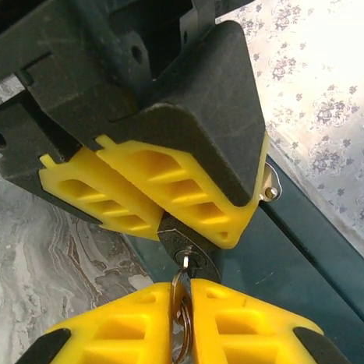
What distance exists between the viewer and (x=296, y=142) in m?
0.569

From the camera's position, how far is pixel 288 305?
0.125 metres

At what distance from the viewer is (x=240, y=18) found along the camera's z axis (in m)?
0.594

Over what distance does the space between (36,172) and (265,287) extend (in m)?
0.101

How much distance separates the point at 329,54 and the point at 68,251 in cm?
52.2

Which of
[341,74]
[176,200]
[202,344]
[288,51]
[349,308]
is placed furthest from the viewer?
[288,51]

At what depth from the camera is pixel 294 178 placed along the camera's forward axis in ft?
1.663

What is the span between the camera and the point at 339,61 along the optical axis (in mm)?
506

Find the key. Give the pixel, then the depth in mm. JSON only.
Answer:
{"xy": [196, 246], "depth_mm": 96}

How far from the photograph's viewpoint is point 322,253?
12.9 cm

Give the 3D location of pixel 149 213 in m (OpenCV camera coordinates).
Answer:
(-0.010, 0.010, 0.093)

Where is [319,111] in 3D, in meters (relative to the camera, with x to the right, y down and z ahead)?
(0.242, -0.125, 0.537)

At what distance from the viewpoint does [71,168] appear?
73 millimetres

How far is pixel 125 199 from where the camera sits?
0.282 feet

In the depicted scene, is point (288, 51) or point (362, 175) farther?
point (288, 51)

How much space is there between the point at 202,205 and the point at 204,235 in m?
0.015

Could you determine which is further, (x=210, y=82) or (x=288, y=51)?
(x=288, y=51)

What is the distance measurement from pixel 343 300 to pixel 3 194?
20.2 cm
